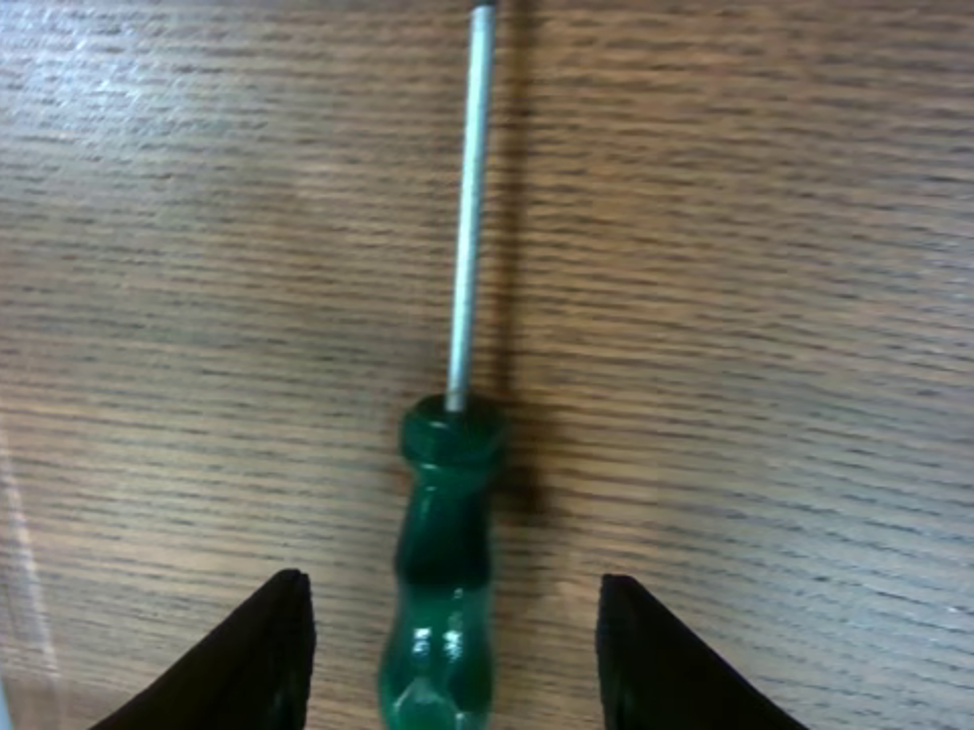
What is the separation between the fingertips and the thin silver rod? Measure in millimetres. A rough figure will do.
78
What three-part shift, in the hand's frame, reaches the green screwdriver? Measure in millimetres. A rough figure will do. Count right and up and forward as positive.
[-3, -12, +0]
